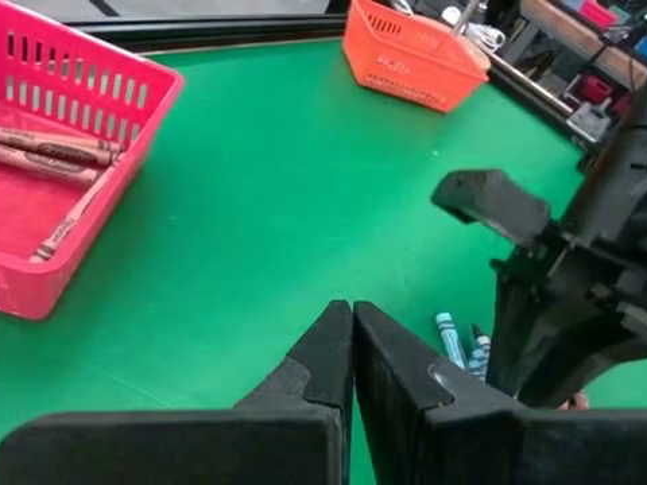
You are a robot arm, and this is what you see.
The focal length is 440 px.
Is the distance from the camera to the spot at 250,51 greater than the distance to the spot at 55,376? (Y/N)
Y.

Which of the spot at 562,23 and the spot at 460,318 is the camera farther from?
spot at 562,23

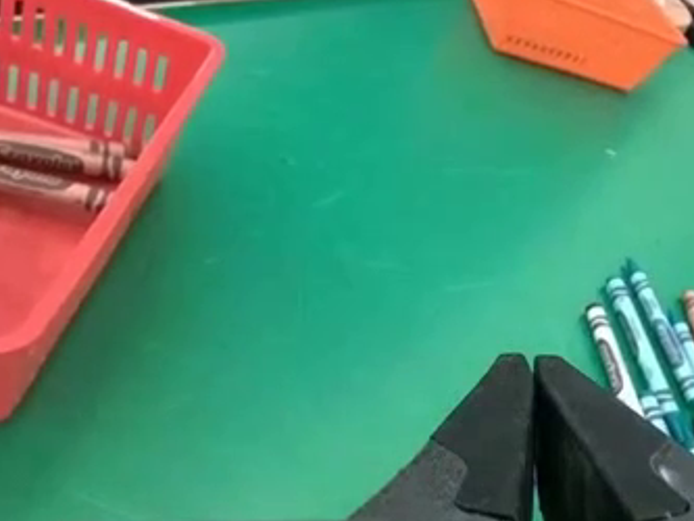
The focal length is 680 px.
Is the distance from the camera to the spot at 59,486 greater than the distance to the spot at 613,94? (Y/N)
N.

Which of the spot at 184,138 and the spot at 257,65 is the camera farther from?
spot at 257,65

